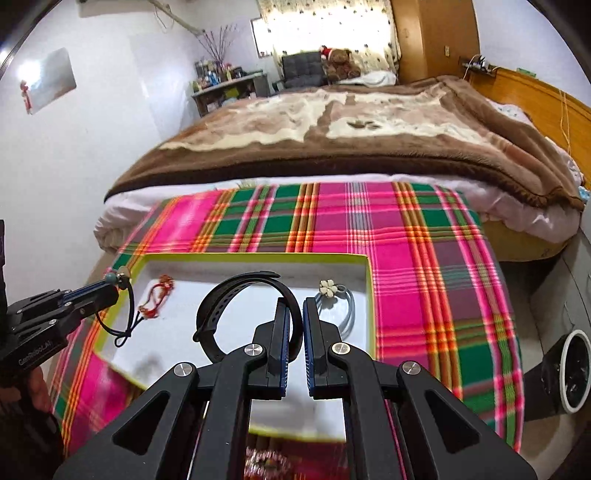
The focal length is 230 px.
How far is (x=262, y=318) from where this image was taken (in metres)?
0.203

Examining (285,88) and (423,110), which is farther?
(285,88)

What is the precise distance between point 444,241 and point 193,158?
725 millimetres

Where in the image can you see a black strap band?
[222,295]

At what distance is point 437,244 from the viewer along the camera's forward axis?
22.3 cm

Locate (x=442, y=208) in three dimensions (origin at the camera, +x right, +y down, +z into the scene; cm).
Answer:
(20.0, -5.4, 25.7)

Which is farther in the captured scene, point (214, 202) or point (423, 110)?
point (423, 110)

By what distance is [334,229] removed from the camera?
272mm

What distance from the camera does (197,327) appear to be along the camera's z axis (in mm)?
128

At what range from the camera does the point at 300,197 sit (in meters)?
0.327

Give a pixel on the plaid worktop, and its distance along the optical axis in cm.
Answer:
(425, 277), 19.9 cm

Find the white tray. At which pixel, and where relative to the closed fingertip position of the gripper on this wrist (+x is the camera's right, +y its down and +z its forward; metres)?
[259, 259], offset (-0.035, -0.025, 0.093)

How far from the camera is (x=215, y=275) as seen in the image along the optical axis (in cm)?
24.5

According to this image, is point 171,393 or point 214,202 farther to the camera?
point 214,202

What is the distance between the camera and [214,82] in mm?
1852

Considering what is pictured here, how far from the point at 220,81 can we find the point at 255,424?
2803mm

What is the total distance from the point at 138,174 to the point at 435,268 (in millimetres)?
834

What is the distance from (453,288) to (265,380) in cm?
20.5

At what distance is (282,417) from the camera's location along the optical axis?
13.8 centimetres

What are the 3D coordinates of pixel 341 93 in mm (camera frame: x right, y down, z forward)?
(300, -981, 1189)

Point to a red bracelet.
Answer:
[157,299]
